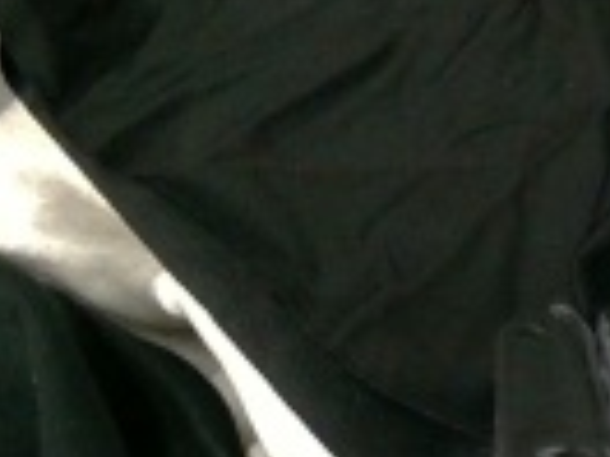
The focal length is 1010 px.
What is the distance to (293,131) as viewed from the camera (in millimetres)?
187

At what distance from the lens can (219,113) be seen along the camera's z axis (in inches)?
7.77

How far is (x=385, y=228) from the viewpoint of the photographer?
0.170 m

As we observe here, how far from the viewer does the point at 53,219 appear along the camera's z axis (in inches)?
14.57

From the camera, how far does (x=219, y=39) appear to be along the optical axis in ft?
0.656

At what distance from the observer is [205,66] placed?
20.1cm

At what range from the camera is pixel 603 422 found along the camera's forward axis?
84 millimetres

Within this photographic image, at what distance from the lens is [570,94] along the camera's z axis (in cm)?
15.3

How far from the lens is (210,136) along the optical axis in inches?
7.79
